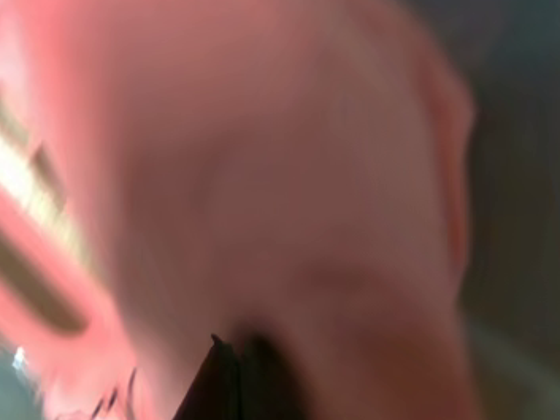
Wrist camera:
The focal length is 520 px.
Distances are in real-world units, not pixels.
Measure how far the spot at [511, 167] and the spot at [506, 355] are from each other.
From the spot at [511, 167] to the spot at [506, 355] it is 8.1 centimetres.

Depth of the spot at [551, 198] from the viewer?
The z-distance from the camera to the spot at [551, 198] is 22.8 centimetres.

How much distance separates the camera from the spot at [511, 167]?
The camera is separated from the spot at [511, 167] by 22.1 centimetres.

Would you say the spot at [202, 110] sits under 20 centimetres away from the camera?
yes

Is the spot at [543, 178] more remote from the camera than the spot at [249, 365]?
yes

